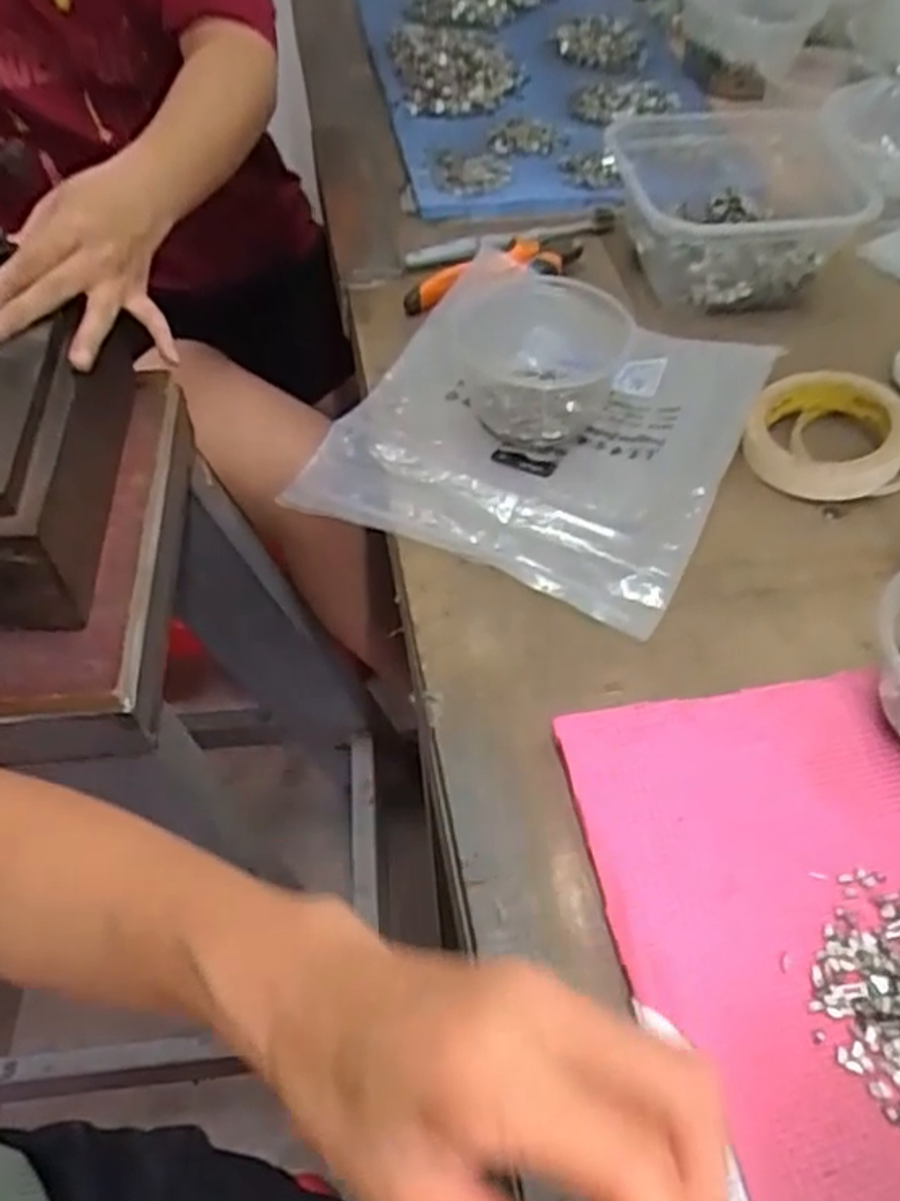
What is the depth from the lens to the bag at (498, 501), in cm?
58.0
